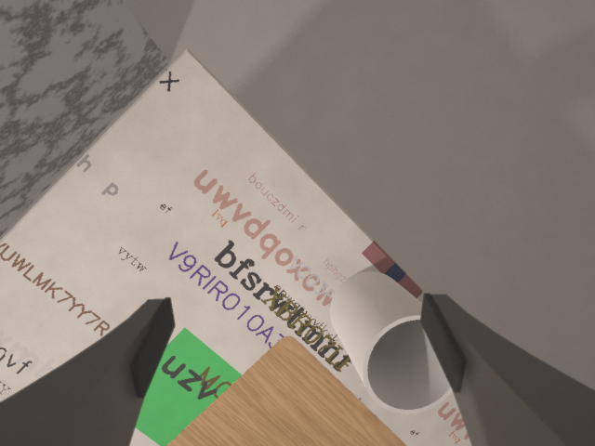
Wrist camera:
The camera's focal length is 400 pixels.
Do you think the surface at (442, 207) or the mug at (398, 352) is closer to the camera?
The mug at (398, 352), it seems.
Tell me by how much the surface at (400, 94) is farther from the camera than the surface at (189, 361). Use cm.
Looks like 74.3 centimeters.
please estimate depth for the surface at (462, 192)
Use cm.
Its depth is about 114.6 centimeters.
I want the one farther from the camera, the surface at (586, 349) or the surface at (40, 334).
The farther one is the surface at (586, 349).
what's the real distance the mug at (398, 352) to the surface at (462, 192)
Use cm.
approx 93.4 centimeters
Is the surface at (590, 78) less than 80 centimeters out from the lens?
no
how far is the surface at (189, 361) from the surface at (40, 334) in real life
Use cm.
Estimated: 11.6 centimeters.
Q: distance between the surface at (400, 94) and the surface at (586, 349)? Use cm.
Close to 103.5 centimeters.
